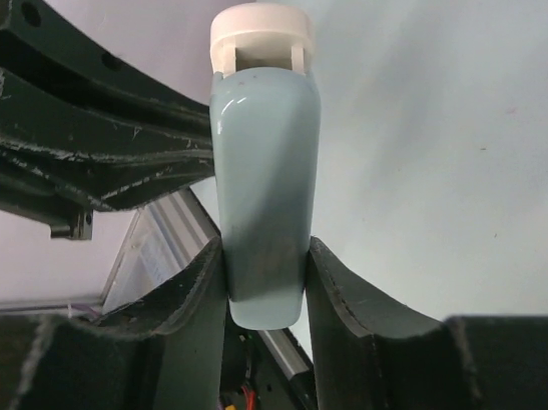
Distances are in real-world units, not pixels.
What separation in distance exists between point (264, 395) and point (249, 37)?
335 millimetres

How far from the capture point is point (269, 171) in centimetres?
11.5

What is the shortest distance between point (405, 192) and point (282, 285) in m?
0.184

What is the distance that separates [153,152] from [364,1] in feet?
0.865

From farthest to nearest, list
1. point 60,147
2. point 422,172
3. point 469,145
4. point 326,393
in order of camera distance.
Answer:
point 422,172, point 469,145, point 60,147, point 326,393

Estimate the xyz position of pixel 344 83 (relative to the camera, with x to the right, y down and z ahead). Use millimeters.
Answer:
(62, -107, 345)

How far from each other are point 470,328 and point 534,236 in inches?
9.21

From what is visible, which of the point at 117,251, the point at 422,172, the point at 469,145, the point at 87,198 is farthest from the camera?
the point at 117,251

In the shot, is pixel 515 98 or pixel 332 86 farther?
pixel 332 86

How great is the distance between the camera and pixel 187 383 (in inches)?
3.02

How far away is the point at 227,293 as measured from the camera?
0.460 feet

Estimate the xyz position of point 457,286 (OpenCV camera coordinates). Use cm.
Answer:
(11.9, 5.3, 25.6)

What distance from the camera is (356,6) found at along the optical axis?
34.5 centimetres

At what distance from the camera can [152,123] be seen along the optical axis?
0.576ft

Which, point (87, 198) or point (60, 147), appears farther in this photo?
point (87, 198)

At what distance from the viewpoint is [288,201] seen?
12.0cm

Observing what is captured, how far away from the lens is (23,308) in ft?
1.986

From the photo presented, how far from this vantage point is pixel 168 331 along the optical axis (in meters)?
0.065

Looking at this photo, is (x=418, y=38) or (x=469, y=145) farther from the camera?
(x=418, y=38)

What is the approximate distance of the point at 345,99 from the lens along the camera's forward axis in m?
0.343

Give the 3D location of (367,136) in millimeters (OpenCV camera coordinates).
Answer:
(76, -56, 321)

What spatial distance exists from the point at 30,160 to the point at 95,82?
0.038 meters

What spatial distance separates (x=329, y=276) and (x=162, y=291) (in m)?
0.041
